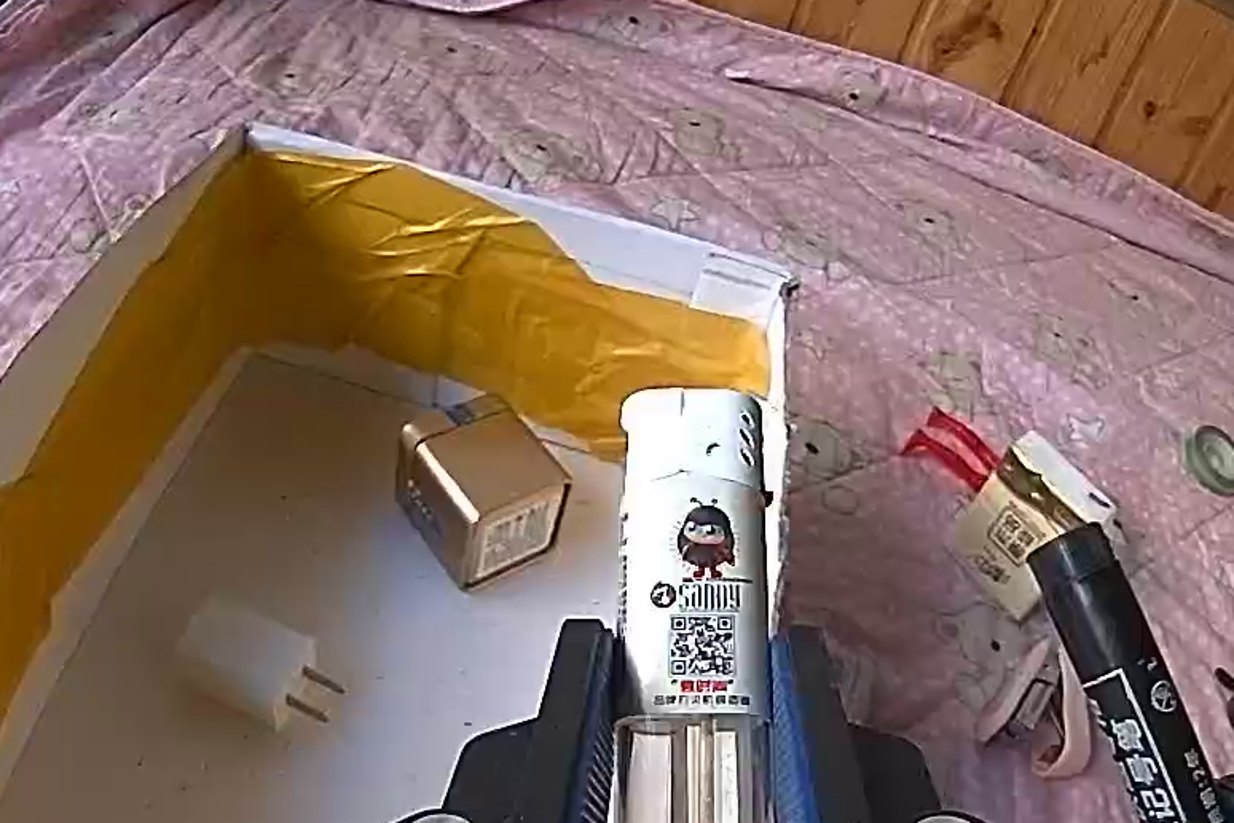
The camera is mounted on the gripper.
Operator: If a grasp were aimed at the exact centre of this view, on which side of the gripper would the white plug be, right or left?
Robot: Left
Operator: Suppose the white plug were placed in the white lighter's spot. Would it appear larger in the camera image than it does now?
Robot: Yes
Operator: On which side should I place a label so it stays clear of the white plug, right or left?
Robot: Right
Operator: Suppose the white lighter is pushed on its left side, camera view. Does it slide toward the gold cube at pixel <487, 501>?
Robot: No
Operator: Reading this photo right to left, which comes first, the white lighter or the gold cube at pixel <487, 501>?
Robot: The white lighter
